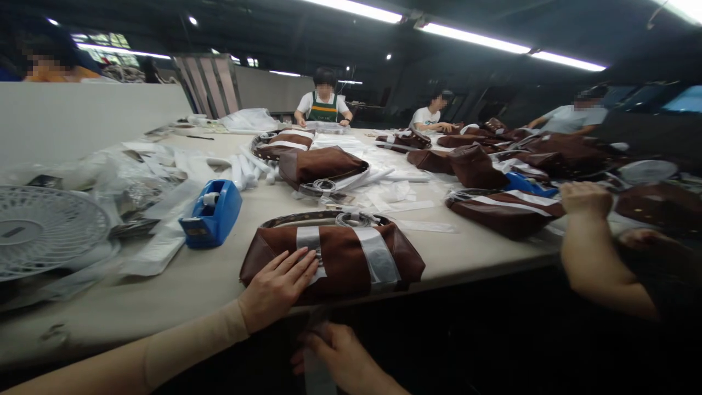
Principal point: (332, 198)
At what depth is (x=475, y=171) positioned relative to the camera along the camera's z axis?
758 millimetres

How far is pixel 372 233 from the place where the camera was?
1.216ft

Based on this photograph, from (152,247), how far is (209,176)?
0.990 ft

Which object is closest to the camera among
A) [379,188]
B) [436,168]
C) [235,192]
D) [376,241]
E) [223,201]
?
[376,241]

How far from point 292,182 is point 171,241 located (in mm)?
344

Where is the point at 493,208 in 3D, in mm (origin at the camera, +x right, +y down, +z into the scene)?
(480, 41, 524)

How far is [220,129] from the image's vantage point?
1.233 metres

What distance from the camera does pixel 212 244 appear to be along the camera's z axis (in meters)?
0.382

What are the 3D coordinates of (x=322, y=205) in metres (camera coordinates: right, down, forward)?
(-0.027, 0.028, 0.518)

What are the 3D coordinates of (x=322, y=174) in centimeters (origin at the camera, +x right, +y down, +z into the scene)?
(-3.4, -10.5, 59.9)

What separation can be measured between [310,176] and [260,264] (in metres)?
0.367

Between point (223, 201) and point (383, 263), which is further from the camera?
point (223, 201)

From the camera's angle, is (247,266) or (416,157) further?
(416,157)

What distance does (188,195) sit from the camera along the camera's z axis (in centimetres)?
45.3

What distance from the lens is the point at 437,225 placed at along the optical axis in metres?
0.530

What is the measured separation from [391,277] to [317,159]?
1.633 ft

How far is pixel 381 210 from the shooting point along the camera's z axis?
0.580 meters

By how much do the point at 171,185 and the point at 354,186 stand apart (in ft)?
1.736

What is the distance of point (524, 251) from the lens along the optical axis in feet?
1.595

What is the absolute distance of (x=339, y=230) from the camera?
1.215 ft

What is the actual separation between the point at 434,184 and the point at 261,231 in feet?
2.499

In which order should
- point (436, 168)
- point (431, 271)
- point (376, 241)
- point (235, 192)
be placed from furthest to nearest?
point (436, 168) > point (235, 192) > point (431, 271) > point (376, 241)

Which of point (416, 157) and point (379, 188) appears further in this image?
point (416, 157)
